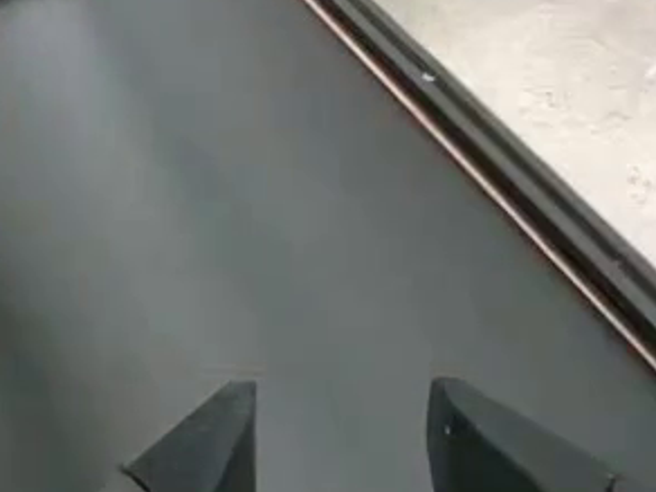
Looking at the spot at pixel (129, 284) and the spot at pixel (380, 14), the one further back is the spot at pixel (380, 14).
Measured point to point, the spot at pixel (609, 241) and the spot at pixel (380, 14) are 201mm apart.
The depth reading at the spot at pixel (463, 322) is 329mm.
